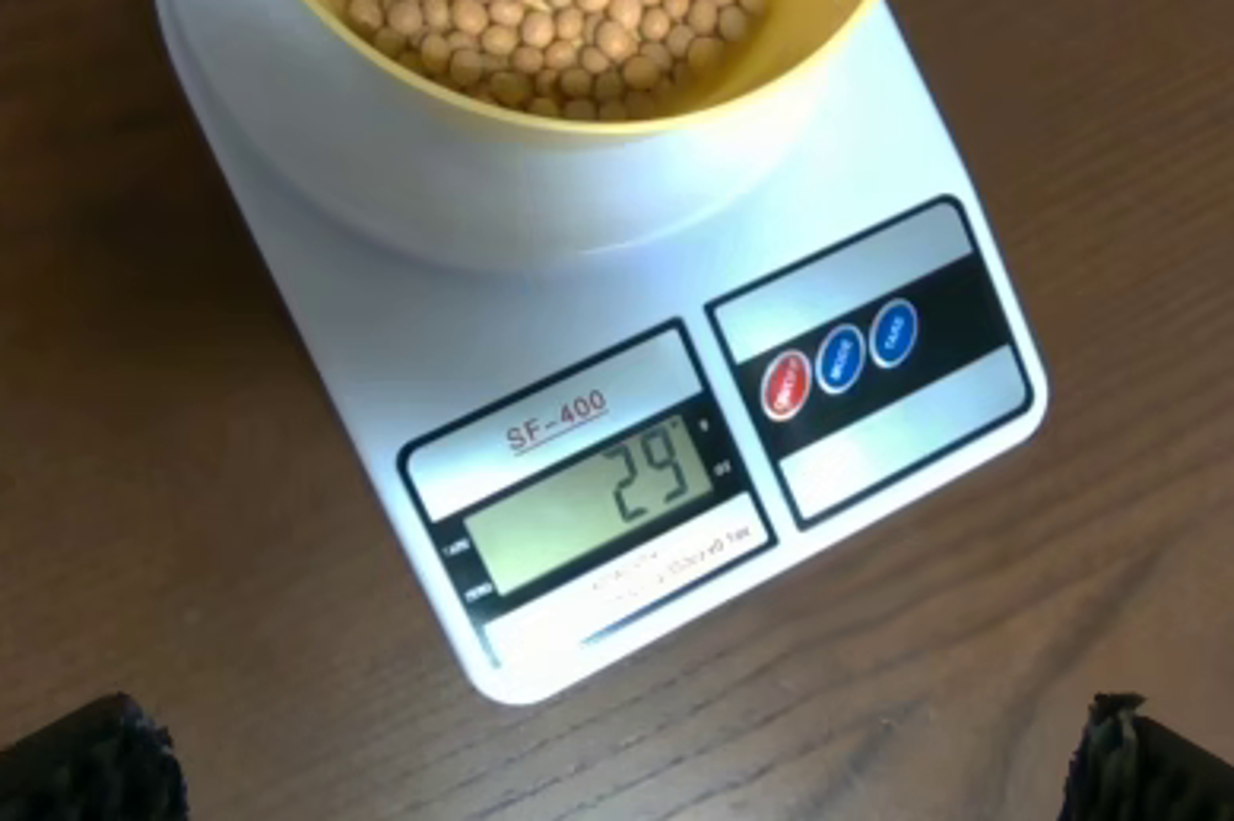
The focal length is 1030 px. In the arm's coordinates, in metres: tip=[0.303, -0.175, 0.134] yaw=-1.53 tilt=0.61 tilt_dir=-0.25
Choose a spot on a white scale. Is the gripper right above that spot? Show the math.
White scale: at (664, 394)
Going straight down, the gripper lands at: (511, 643)
Offset right in the image ≈ 0.032 m
Offset up in the image ≈ 0.054 m
Image right, in the arm's axes = (cos(yaw), sin(yaw)) = (cos(-1.53), sin(-1.53)) = (0.041, -0.999)
Image up, in the arm's axes = (-sin(yaw), cos(yaw)) = (0.999, 0.041)
Move = offset right × image right + offset up × image up = 0.032 × (0.041, -0.999) + 0.054 × (0.999, 0.041) = (0.055, -0.030) m
New position = tip + move = (0.303, -0.175) + (0.055, -0.030) = (0.358, -0.205) m
Distance to move = √(0.055² + (-0.030)²) = 0.063 m
Lined up (within 0.02 m)? 0.063 ≥ 0.02, so no
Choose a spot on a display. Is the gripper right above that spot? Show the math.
Display: at (636, 477)
Going straight down, the gripper lands at: (511, 643)
Offset right in the image ≈ 0.026 m
Offset up in the image ≈ 0.036 m
Image right, in the arm's axes = (cos(yaw), sin(yaw)) = (cos(-1.53), sin(-1.53)) = (0.041, -0.999)
Image up, in the arm's axes = (-sin(yaw), cos(yaw)) = (0.999, 0.041)
Move = offset right × image right + offset up × image up = 0.026 × (0.041, -0.999) + 0.036 × (0.999, 0.041) = (0.037, -0.024) m
New position = tip + move = (0.303, -0.175) + (0.037, -0.024) = (0.340, -0.199) m
Distance to move = √(0.037² + (-0.024)²) = 0.044 m
Lined up (within 0.02 m)? 0.044 ≥ 0.02, so no
